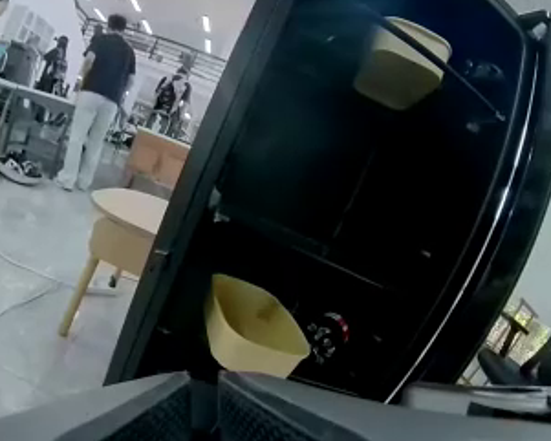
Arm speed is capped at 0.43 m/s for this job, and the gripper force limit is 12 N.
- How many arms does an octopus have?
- An octopus has eight arms.
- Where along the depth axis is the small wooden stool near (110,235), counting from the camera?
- 543mm.
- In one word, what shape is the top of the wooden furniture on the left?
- Round
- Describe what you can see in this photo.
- The view is tilted, with a large glossy black object filling much of the frame and a gripper at the bottom edge. Pale yellow containers show up against the black, and a small piece of wooden furniture stands to the left. People are standing in the background of a bright indoor room.
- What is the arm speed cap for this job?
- The arm speed is capped at 0.43 m/s.
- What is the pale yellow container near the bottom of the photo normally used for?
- It is normally used for holding or storing small items.
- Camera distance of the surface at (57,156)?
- 2074mm.
